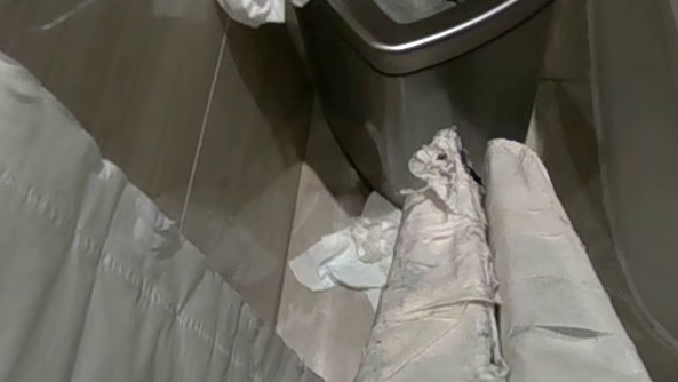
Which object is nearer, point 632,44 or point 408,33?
point 408,33

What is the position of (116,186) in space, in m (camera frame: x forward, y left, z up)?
(0.212, 0.061, 0.001)

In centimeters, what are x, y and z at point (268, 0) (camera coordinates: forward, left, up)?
(55.3, 5.0, 13.8)

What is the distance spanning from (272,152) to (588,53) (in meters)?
0.400

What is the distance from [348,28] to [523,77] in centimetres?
17.8

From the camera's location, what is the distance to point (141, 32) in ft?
1.450

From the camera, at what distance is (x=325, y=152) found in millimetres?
837

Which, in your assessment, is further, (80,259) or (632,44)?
(632,44)

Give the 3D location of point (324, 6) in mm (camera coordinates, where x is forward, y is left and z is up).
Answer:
(552, 10, 134)

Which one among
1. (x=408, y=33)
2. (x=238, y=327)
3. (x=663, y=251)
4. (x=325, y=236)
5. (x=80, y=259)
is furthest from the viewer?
(x=325, y=236)

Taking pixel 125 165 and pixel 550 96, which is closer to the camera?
pixel 125 165

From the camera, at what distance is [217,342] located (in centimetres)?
29.5

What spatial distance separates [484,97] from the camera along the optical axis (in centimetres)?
61.7

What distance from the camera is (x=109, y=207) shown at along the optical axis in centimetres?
21.0

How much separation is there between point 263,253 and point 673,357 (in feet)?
1.350

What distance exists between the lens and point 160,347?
9.70 inches

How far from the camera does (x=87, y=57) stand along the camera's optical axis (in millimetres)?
389

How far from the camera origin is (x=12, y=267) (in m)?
0.170

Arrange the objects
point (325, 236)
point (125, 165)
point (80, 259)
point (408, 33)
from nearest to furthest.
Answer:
point (80, 259) < point (125, 165) < point (408, 33) < point (325, 236)

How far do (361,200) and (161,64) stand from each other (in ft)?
1.204

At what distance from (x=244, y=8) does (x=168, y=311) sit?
0.342 meters

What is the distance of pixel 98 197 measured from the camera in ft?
0.671

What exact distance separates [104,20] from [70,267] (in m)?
0.241
